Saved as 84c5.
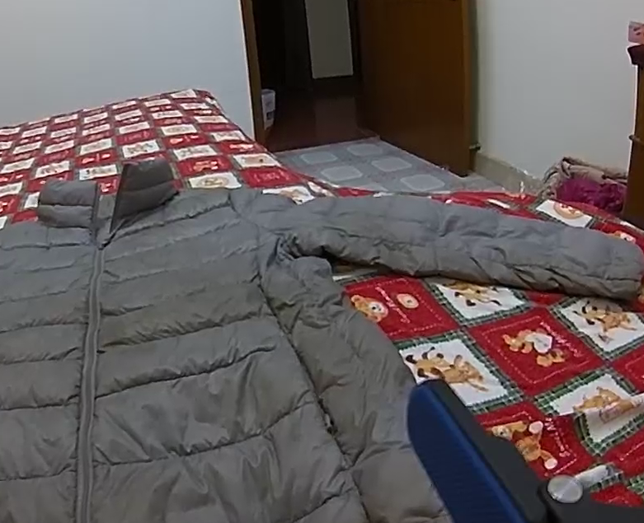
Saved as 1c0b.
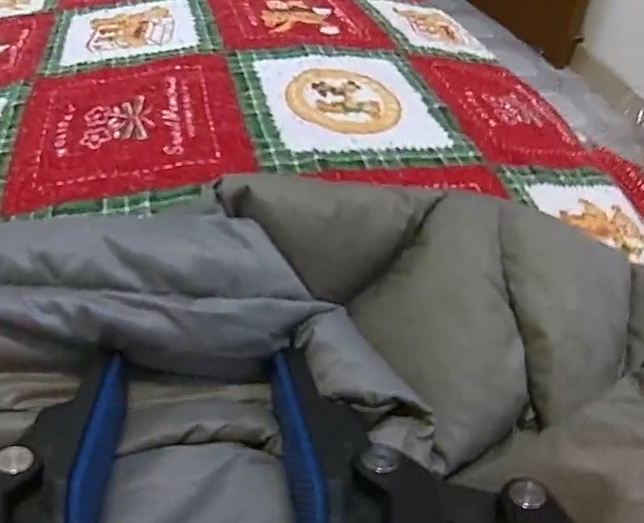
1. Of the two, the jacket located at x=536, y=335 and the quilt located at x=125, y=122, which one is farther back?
the quilt
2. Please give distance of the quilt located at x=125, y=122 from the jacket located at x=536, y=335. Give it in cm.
17.5 centimetres
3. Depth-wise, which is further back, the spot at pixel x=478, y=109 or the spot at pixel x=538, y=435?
the spot at pixel x=478, y=109
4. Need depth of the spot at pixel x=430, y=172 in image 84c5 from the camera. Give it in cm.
254.4 centimetres
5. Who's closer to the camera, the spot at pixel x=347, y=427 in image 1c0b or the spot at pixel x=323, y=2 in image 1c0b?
the spot at pixel x=347, y=427 in image 1c0b
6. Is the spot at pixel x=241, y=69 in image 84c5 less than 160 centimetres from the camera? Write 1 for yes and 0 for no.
0
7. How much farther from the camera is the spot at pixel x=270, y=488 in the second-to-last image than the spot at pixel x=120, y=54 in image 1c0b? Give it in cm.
6.5 centimetres
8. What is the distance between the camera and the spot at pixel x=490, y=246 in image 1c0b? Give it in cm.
13.2 centimetres
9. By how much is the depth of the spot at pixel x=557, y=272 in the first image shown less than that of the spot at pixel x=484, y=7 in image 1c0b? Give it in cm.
152.3 centimetres
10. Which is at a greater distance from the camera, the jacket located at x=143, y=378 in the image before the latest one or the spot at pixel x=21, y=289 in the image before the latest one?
the spot at pixel x=21, y=289 in the image before the latest one
